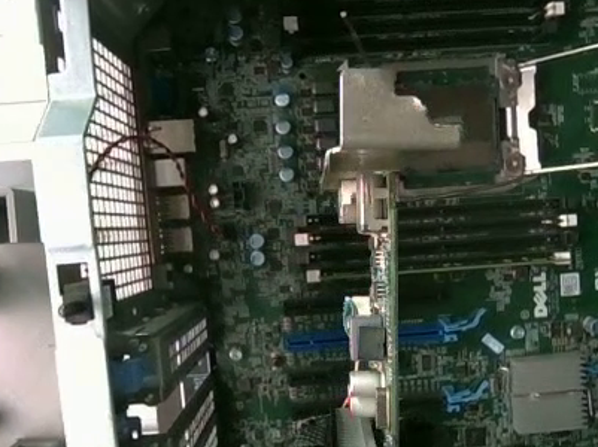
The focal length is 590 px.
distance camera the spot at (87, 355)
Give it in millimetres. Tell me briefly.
Somewhere near 190 millimeters.
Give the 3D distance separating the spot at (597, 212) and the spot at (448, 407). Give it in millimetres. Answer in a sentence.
They're about 142 millimeters apart.
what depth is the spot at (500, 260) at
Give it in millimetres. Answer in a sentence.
The depth is 328 millimeters.
